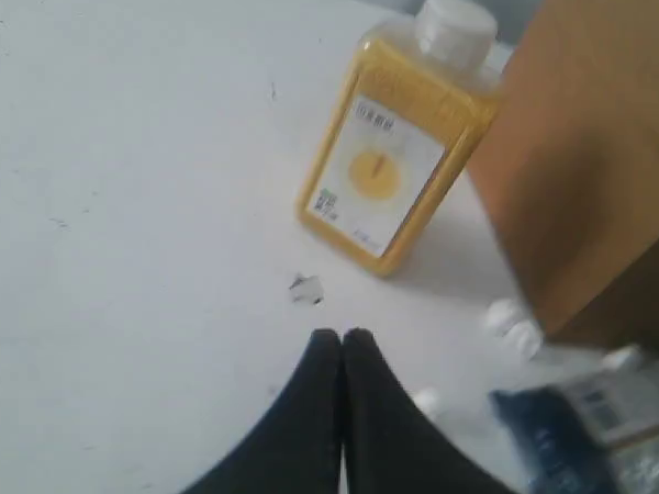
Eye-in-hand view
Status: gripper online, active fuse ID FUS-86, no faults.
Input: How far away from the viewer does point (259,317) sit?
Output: Roughly 29.6 cm.
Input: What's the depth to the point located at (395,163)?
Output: Roughly 29.4 cm.
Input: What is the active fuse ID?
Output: FUS-86
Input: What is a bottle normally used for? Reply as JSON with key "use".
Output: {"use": "holding liquids"}
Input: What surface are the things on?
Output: They are on a flat white surface.
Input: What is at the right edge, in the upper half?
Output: It is a brown cardboard box.
